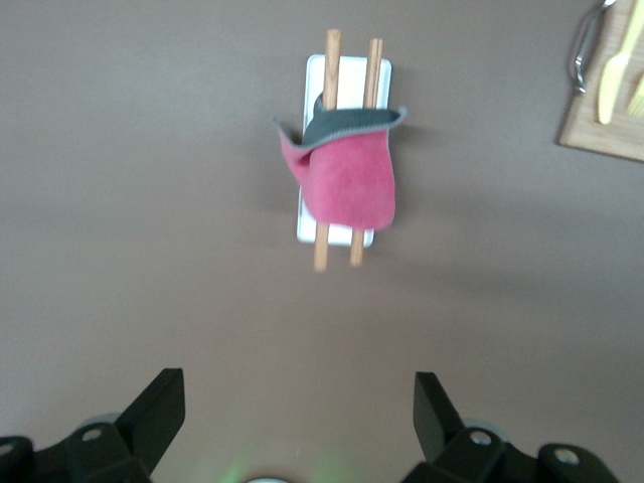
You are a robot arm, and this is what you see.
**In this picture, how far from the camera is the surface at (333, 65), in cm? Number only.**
37.4

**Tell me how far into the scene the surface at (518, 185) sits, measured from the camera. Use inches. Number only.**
20.5

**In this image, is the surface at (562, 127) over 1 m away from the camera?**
No.

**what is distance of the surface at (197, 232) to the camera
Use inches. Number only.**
21.8

